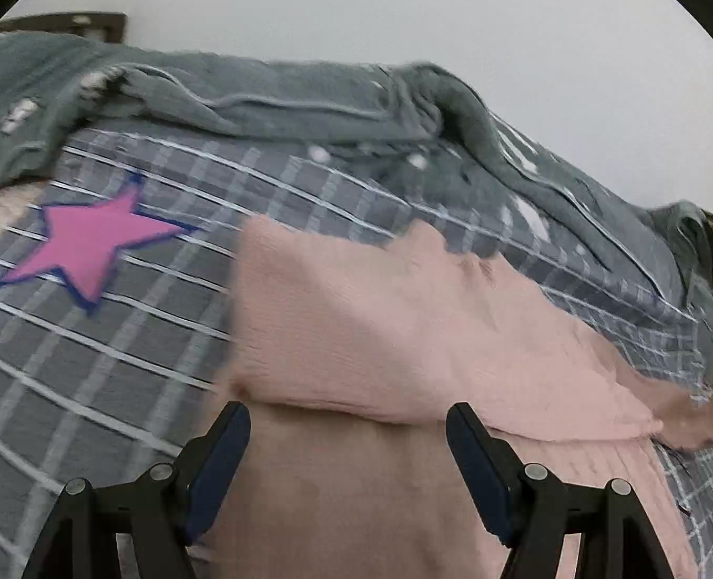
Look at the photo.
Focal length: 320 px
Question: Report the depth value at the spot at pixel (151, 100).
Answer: 26.5 cm

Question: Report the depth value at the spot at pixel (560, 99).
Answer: 56.8 cm

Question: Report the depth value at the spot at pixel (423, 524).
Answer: 10.4 cm

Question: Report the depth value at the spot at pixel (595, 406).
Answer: 20.3 cm

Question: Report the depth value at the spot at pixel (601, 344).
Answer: 30.0 cm

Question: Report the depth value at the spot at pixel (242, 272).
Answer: 18.0 cm

